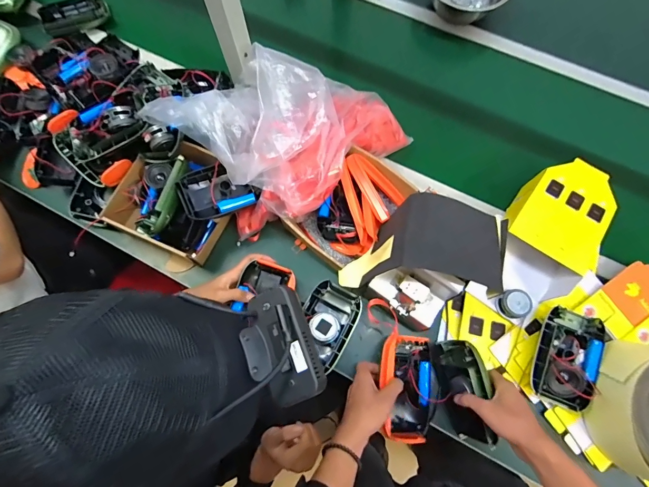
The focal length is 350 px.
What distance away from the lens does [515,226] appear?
23.67 inches

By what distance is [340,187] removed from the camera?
67.2 cm

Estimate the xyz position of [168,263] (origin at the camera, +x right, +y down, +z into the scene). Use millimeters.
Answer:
(-306, 40, 691)

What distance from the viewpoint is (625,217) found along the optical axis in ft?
2.691

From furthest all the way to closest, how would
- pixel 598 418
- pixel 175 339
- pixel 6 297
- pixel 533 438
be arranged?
pixel 6 297, pixel 598 418, pixel 533 438, pixel 175 339

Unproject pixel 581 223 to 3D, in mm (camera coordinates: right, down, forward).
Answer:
(443, -35, 608)

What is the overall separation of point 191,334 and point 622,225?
99.6 centimetres

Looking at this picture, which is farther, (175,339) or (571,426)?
(571,426)

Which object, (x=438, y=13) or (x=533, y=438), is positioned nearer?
(x=533, y=438)

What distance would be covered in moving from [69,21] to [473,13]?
977 mm

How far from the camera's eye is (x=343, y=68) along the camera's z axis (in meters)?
0.828

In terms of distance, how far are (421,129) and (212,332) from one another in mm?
658

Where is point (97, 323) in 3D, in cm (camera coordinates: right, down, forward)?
(-15.7, 5.6, 24.3)

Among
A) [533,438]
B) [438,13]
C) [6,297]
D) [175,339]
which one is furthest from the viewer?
[438,13]

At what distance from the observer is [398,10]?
2.979 feet

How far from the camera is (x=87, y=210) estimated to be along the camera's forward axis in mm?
699

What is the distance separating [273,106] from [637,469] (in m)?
0.811

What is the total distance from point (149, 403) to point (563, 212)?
2.201 ft

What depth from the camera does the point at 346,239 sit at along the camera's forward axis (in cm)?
66.3

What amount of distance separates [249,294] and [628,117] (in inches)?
37.81

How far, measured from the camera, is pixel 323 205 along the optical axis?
2.208 feet

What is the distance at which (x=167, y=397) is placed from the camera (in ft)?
0.825

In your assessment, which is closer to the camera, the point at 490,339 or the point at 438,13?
the point at 490,339
